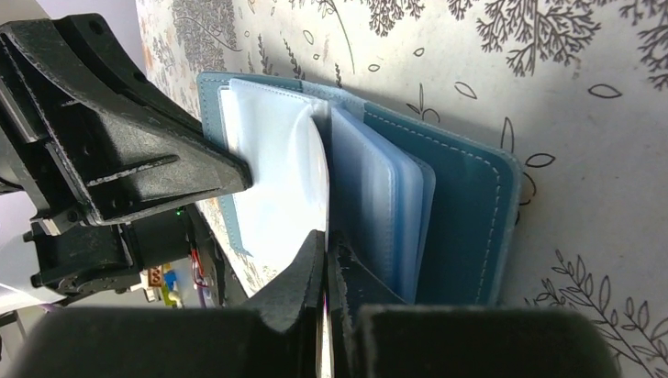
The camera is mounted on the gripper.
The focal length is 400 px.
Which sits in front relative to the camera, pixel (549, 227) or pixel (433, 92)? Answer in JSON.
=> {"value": "pixel (549, 227)"}
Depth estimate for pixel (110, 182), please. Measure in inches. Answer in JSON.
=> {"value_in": 7.9}
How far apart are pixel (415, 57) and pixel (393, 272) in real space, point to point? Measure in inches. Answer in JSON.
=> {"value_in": 2.4}
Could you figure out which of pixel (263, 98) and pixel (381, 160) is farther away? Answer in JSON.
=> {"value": "pixel (263, 98)"}
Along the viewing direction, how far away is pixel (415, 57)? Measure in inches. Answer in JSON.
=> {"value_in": 4.5}
